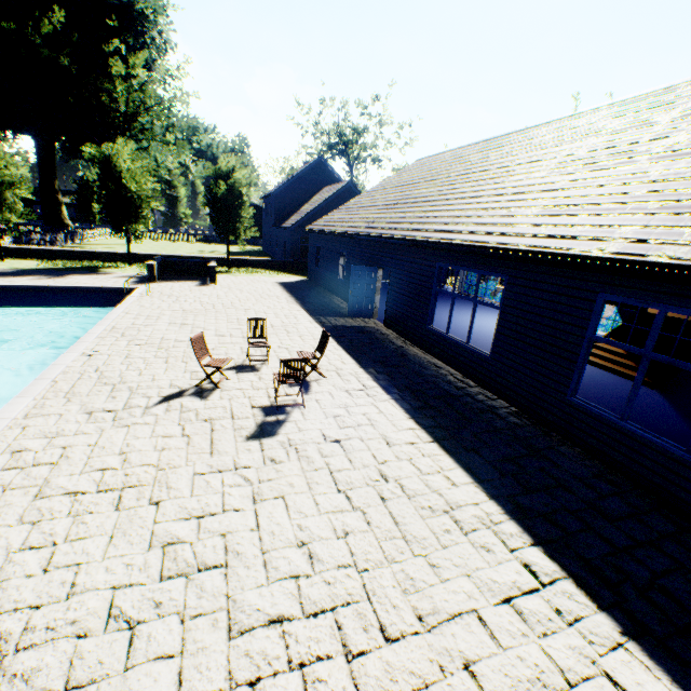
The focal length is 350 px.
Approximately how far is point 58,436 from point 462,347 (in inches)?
351

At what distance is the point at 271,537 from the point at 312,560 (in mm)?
586

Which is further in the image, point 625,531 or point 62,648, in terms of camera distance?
point 625,531

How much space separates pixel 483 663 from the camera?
3061 millimetres

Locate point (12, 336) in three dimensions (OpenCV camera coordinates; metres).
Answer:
(-15.71, -0.43, 16.30)

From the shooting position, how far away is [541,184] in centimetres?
899

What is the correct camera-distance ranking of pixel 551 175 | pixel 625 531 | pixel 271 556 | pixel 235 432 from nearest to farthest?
1. pixel 271 556
2. pixel 625 531
3. pixel 235 432
4. pixel 551 175

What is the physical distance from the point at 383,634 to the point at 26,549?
388 cm

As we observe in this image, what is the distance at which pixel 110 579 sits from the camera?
3.50 meters

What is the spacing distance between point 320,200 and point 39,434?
30.3 meters

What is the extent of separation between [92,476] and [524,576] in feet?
18.7

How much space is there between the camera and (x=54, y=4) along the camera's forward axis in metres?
34.0

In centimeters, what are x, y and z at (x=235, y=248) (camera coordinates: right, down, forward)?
(-1524, -1344, 4806)

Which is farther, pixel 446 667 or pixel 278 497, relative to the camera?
pixel 278 497

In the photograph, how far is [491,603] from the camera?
3.58 m

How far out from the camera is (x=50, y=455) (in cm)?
518

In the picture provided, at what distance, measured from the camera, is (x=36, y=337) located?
1662 centimetres

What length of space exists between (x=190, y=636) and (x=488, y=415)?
638 cm

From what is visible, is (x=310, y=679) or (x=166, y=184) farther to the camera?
(x=166, y=184)

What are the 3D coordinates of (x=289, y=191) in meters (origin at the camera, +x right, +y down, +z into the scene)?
(-6.26, -17.33, 38.91)

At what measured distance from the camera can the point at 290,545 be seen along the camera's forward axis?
13.2ft

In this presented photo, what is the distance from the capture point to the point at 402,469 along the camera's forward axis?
5.52m

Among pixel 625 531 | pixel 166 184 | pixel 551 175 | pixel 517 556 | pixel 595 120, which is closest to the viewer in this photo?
pixel 517 556
